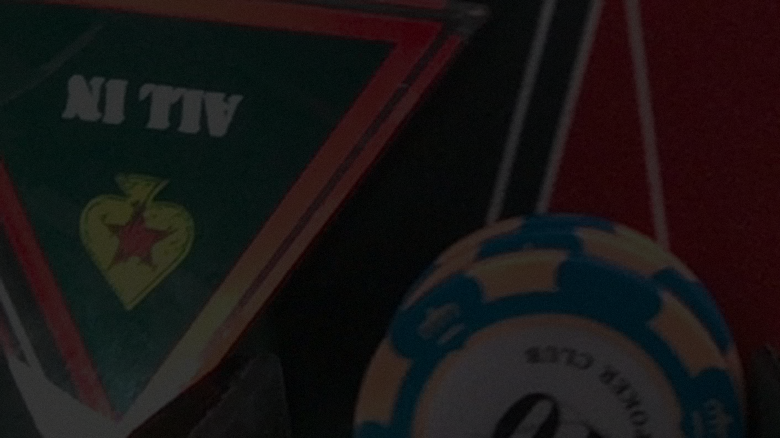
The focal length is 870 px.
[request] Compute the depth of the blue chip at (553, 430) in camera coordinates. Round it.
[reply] 9 centimeters
